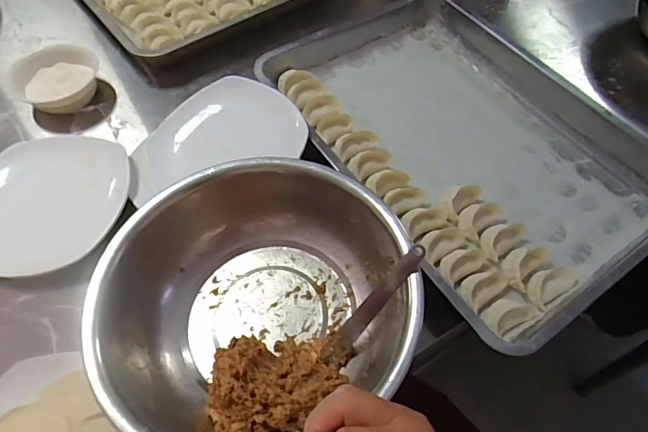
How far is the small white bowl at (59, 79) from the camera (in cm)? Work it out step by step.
Endpoints: (9, 79), (96, 79)
Actual span: about 11.5 cm
Span in the image = 96 - 9 = 87 px
Focal length: about 440 px
Depth = focal length * actual span / span in the image = 440 * 11.5 / 87 = 58.2 cm
